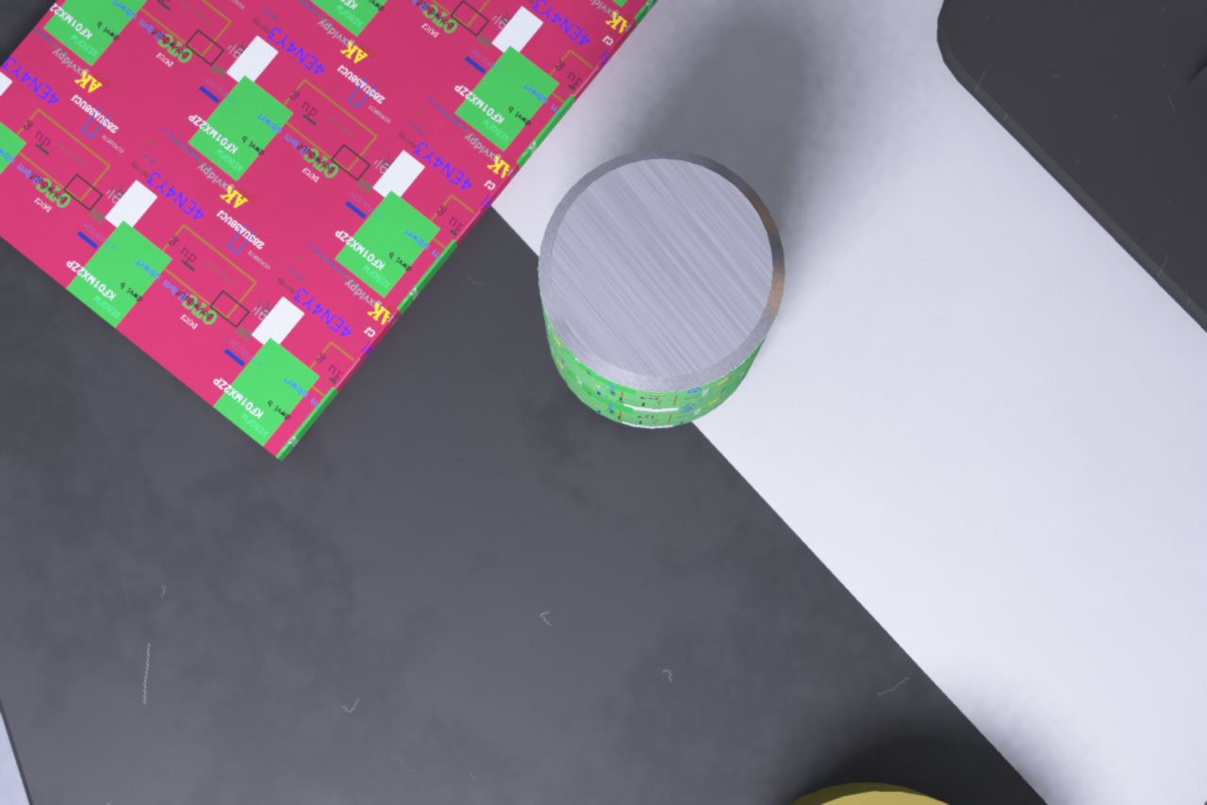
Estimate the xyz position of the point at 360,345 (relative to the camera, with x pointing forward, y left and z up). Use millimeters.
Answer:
(732, 83, 20)

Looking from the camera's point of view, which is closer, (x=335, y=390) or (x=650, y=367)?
(x=650, y=367)

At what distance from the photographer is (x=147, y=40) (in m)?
0.744

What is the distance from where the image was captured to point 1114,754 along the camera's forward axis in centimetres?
72.6

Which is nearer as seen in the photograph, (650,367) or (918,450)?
(650,367)

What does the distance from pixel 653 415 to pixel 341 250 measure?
128mm

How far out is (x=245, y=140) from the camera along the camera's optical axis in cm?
74.0

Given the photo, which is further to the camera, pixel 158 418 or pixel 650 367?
pixel 158 418

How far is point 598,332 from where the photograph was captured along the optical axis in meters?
0.632

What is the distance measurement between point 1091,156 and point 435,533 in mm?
263

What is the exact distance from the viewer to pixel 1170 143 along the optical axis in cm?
74.1

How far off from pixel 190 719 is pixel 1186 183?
39.1 centimetres

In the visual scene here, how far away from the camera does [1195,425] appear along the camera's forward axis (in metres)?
0.740

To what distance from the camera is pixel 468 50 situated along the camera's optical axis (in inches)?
29.29

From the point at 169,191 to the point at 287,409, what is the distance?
8.7cm

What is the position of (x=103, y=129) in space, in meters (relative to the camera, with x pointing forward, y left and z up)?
(0.740, 0.174, 0.095)

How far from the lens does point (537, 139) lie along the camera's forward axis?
2.432 feet

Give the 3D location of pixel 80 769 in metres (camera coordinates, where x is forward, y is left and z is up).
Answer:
(0.727, 0.178, -0.125)

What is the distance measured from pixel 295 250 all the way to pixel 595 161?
0.109 m

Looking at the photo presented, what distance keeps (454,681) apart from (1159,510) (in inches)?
9.84

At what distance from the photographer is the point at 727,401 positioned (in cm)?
74.1
